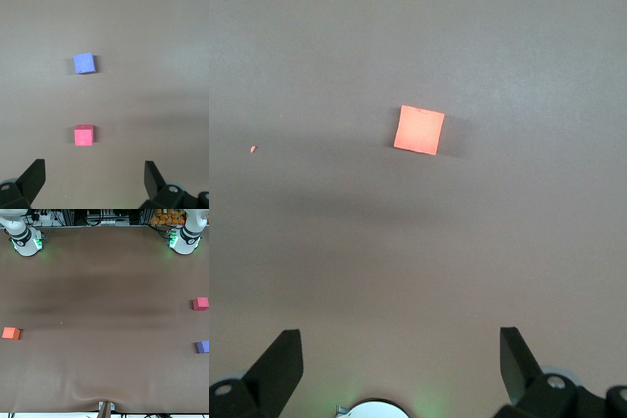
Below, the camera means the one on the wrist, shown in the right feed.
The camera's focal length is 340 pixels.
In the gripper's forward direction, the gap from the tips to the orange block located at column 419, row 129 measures 34.2 centimeters.
